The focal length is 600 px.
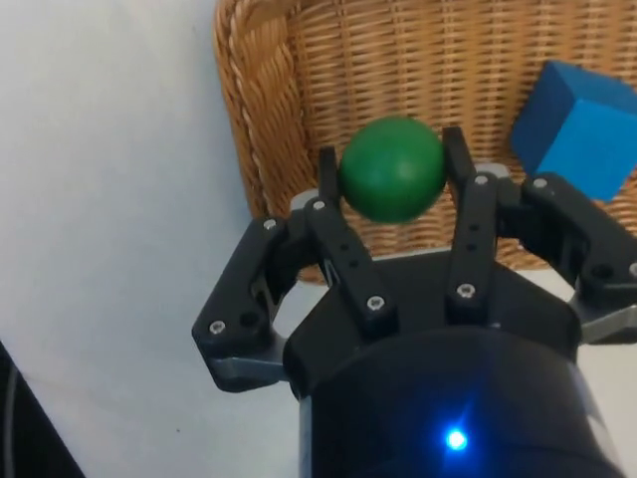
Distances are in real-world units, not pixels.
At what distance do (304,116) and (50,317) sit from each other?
0.282 meters

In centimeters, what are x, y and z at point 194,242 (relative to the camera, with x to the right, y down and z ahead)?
(-9.2, -0.5, 44.1)

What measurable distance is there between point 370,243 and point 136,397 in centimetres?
29.5

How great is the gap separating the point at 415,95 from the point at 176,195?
17.5cm

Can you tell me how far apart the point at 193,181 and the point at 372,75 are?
14.2cm

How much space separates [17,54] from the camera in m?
0.358

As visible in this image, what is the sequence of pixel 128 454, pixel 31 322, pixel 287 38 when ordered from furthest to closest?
pixel 128 454 > pixel 31 322 > pixel 287 38

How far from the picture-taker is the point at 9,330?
505 mm

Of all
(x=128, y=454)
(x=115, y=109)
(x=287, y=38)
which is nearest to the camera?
(x=287, y=38)

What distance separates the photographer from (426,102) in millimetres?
353

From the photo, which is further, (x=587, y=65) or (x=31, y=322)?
(x=31, y=322)

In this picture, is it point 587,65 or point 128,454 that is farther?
point 128,454

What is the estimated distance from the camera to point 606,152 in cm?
31.3

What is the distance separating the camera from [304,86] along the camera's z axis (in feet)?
1.138

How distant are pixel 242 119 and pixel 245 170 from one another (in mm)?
31

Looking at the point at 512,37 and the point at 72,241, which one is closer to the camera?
the point at 512,37

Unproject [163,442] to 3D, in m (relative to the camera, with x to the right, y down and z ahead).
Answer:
(-0.154, 0.190, 0.599)

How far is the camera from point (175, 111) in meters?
0.376

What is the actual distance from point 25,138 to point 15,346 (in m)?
0.208

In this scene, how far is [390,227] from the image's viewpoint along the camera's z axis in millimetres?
392

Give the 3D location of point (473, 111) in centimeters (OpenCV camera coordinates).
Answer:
(9.0, -8.1, 35.7)

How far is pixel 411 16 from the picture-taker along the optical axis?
0.325 meters

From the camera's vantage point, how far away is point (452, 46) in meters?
0.334
